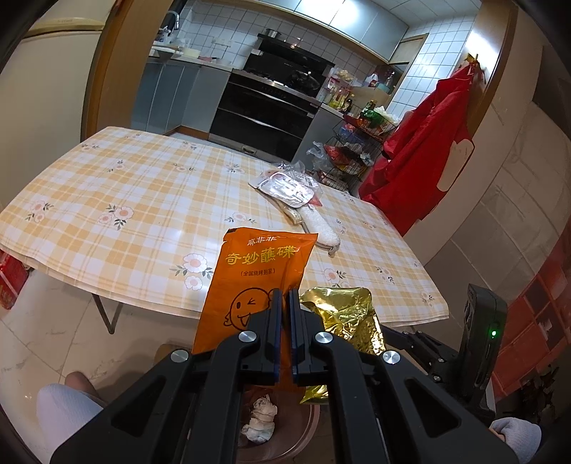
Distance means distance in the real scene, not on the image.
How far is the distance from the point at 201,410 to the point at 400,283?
0.61 metres

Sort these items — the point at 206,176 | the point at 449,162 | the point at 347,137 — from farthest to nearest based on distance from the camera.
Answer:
the point at 347,137 > the point at 449,162 > the point at 206,176

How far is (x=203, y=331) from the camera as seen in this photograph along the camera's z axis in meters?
0.13

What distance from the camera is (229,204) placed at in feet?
1.55

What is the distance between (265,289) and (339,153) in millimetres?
1671

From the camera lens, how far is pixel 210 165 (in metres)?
0.57

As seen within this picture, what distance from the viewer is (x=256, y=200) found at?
53.3 cm

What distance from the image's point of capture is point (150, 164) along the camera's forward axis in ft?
1.50

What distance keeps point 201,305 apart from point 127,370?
0.54 m

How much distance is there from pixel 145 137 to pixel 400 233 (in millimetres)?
1125

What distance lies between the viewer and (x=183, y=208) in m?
0.39

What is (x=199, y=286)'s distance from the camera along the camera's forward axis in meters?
0.29

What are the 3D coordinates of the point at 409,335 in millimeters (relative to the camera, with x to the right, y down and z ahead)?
(143, 112, 204)

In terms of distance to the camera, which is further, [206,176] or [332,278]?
[206,176]

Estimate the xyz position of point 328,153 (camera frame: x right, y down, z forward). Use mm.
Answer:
(347, -658, 1623)

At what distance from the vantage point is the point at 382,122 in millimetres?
1337

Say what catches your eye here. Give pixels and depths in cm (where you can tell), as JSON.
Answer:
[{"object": "checked table", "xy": [135, 200], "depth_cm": 35.2}, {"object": "bin", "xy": [285, 449]}, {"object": "bag", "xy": [347, 313], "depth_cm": 20.1}, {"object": "orange packet", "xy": [249, 281], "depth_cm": 13.2}]

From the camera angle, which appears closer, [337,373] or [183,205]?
[337,373]
